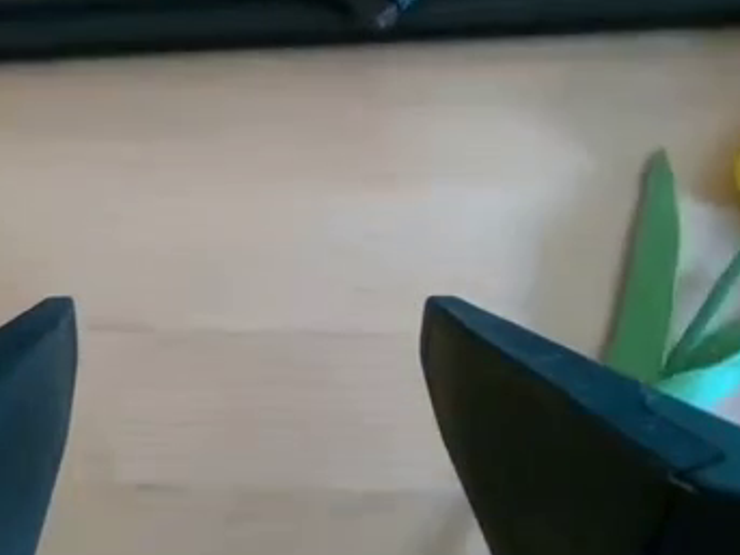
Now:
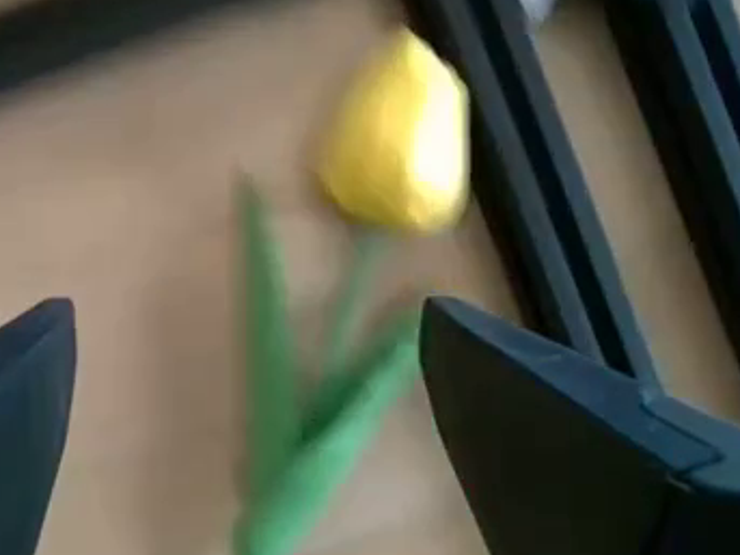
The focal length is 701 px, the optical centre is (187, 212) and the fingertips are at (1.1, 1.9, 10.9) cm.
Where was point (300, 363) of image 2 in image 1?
[679, 320]
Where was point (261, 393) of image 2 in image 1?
[632, 330]
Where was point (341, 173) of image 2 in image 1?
out of view
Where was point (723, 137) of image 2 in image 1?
out of view
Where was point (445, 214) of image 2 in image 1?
out of view
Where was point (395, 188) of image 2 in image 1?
out of view
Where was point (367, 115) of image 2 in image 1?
out of view
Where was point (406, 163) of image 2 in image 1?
out of view
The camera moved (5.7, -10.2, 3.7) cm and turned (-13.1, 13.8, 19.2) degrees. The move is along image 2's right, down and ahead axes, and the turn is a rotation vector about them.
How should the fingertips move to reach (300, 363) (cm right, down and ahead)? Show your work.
Match in image 1: (679, 320)
Lens distortion: small
Without the rotation = (679, 320) rotated by (13.1, -13.8, -19.2) degrees = (449, 34)
Disparity in y = 34 - 363 = -329 px
Pixels from centre = 34 - 212 = -178 px
Depth = (focal length * move down - pixels from centre * move ahead) / disparity = (701 * (-10.2) - (-178) * 3.7) / (-329) = (-7150.2 - (-658.6)) / (-329) = -6491.6 / (-329) = 19.7 cm
Right of the camera = (x - centre x) * depth / focal length = (300 - 187) * 19.7 / 701 = 3.2 cm
Down from the camera = (y - centre y) * depth / focal length = (363 - 212) * 19.7 / 701 = 4.2 cm
From the fingertips = (right, down, depth) - fingertips = (3.2, 4.2, 19.7) - (1.1, 1.9, 10.9) = (2.1, 2.3, 8.8) cm
Would closing now pinch that exact spot? no
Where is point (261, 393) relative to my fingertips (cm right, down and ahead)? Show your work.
Match in image 1: (632, 330)
Lens distortion: small
Without the rotation = (632, 330) rotated by (13.1, -13.8, -19.2) degrees = (415, 56)
Disparity in y = 56 - 393 = -337 px
Pixels from centre = 56 - 212 = -156 px
Depth = (focal length * move down - pixels from centre * move ahead) / disparity = (701 * (-10.2) - (-156) * 3.7) / (-337) = (-7150.2 - (-577.2)) / (-337) = -6573 / (-337) = 19.5 cm
Right of the camera = (x - centre x) * depth / focal length = (261 - 187) * 19.5 / 701 = 2.1 cm
Down from the camera = (y - centre y) * depth / focal length = (393 - 212) * 19.5 / 701 = 5.0 cm
From the fingertips = (right, down, depth) - fingertips = (2.1, 5.0, 19.5) - (1.1, 1.9, 10.9) = (1.0, 3.1, 8.6) cm
Would closing now pinch that exact spot? no
